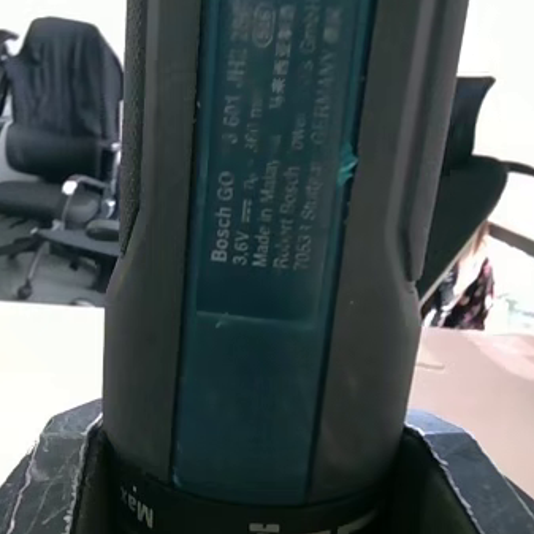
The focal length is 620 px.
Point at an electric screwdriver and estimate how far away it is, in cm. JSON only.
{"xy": [289, 94], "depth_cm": 5.8}
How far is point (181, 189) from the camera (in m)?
0.060
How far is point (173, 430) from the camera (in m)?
0.067
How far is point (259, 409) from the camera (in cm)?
6.5
